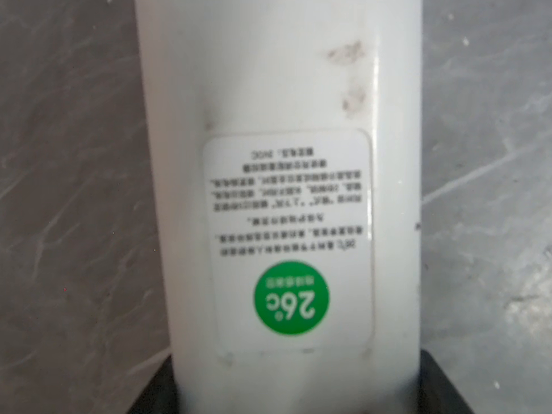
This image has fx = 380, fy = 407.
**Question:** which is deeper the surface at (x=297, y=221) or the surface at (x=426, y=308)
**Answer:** surface at (x=426, y=308)

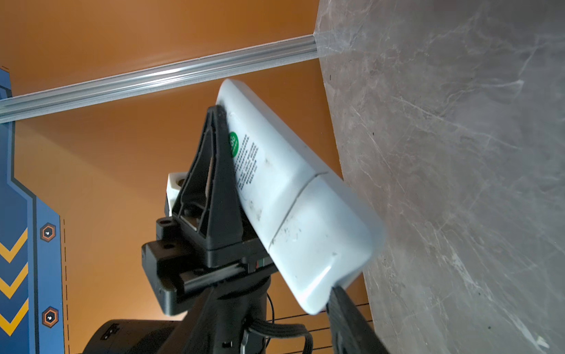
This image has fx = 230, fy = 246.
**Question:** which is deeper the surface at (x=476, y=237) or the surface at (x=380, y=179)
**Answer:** surface at (x=380, y=179)

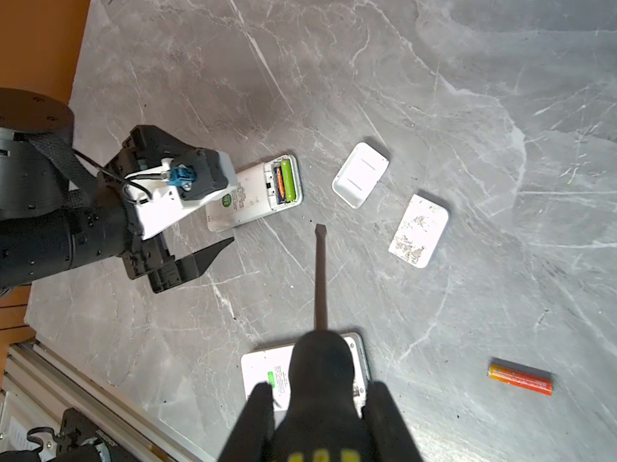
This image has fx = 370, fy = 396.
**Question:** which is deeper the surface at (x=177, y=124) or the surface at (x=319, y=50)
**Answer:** surface at (x=177, y=124)

